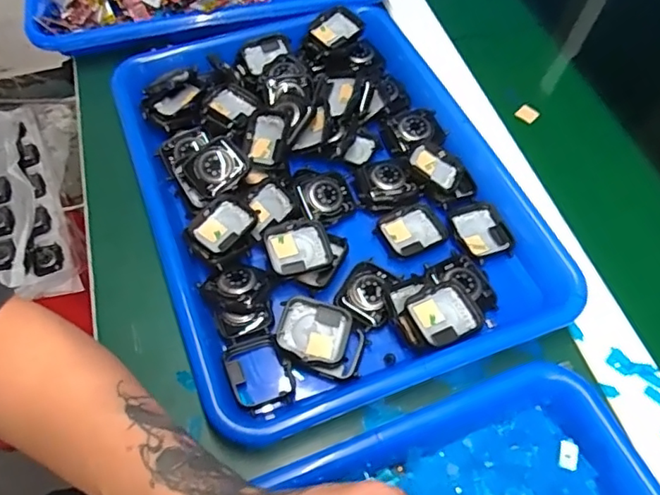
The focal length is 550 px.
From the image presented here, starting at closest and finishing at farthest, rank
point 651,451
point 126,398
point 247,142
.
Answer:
point 126,398 → point 651,451 → point 247,142

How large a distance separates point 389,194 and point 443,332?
0.352 feet

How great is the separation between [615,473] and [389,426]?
12.4 cm

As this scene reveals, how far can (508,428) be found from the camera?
32.7cm

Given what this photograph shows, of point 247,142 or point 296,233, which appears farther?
point 247,142

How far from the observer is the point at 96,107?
1.557 feet

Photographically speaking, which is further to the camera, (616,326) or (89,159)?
(89,159)

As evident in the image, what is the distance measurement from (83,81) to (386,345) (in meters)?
0.361

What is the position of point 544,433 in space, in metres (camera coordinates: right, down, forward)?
(0.125, 0.109, 0.328)

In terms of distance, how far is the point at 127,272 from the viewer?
41.9 cm

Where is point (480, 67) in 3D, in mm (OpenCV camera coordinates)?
(251, -302, 932)

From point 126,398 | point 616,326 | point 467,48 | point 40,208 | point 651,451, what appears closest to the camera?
point 126,398

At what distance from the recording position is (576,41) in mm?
888

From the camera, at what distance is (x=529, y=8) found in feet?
2.826

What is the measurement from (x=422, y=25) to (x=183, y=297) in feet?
1.954

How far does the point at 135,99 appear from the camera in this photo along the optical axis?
437 millimetres

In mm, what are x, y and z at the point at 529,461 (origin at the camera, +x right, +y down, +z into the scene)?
(113, 122, 319)

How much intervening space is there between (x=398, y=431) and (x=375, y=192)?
16.8cm

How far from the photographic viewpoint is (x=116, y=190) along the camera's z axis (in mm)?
445

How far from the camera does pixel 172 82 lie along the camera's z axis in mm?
427

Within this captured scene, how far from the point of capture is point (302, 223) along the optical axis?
377 mm

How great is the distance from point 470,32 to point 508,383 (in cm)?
71.4

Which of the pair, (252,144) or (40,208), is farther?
(40,208)
